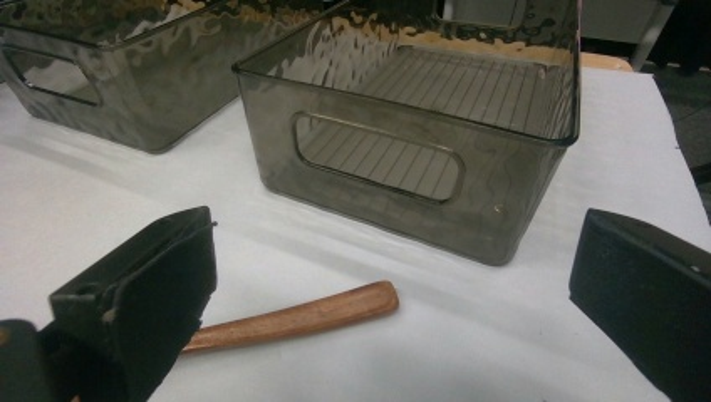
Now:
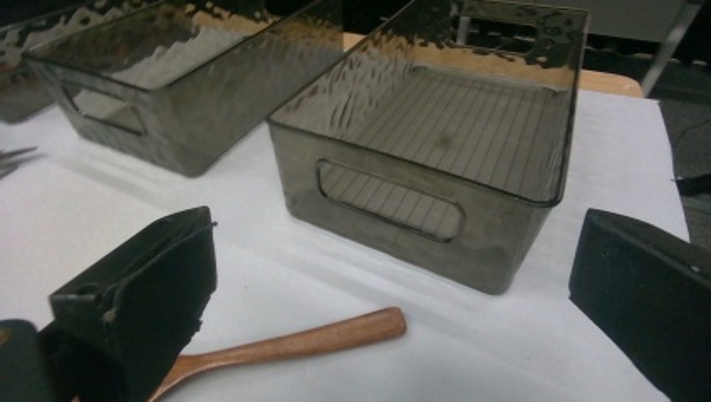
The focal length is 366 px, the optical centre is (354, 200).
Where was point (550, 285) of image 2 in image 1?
[559, 255]
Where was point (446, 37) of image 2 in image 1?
[431, 11]
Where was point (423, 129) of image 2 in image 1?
[410, 103]
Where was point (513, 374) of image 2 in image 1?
[525, 351]
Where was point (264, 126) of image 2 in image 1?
[237, 98]
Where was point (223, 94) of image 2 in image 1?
[191, 61]
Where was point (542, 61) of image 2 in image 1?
[532, 35]
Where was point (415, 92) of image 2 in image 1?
[400, 69]
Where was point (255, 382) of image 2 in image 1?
[220, 372]
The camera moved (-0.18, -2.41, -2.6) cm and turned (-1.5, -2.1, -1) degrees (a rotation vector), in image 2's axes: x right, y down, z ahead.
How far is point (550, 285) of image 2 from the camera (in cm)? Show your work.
Same point in image 1: (559, 255)
Lens distortion: small
Without the rotation = (559, 255) rotated by (1.5, 2.1, 1) degrees = (575, 250)
Disparity in y = 250 - 285 = -35 px
Pixels from centre = 250 - 200 = 50 px
Depth = (focal length * move down - pixels from centre * move ahead) / disparity = (366 * (-2.41) - 50 * (-2.6)) / (-35) = (-882.06 - (-130)) / (-35) = -752.06 / (-35) = 21.5 cm
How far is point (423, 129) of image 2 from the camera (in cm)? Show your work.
Same point in image 1: (410, 103)
Lens distortion: small
Without the rotation = (410, 103) rotated by (1.5, 2.1, 1) degrees = (426, 93)
Disparity in y = 93 - 129 = -36 px
Pixels from centre = 93 - 200 = -107 px
Depth = (focal length * move down - pixels from centre * move ahead) / disparity = (366 * (-2.41) - (-107) * (-2.6)) / (-36) = (-882.06 - 278.2) / (-36) = -1160.26 / (-36) = 32.2 cm
